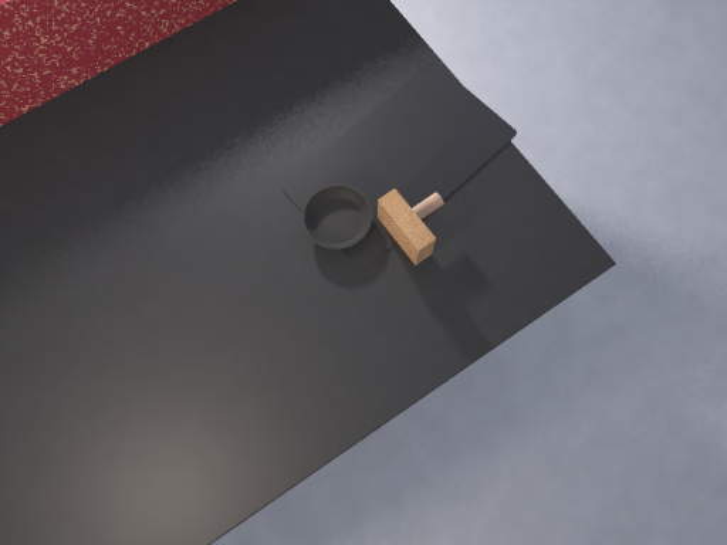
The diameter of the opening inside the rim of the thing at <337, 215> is 10.3 cm.
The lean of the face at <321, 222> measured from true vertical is 89°.
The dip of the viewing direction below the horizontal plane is 73°.
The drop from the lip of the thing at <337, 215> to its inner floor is 1.8 cm.
